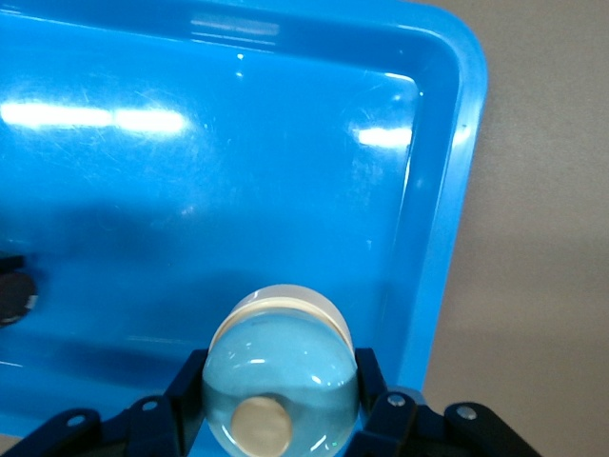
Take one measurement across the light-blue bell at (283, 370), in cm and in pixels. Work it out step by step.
Real size ~ 5.5 cm
Opposite edges: (203, 370), (357, 370)
Size in the image = 357 - 203 = 154 px
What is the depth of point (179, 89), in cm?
21.2
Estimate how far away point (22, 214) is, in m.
0.227
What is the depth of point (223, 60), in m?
0.208
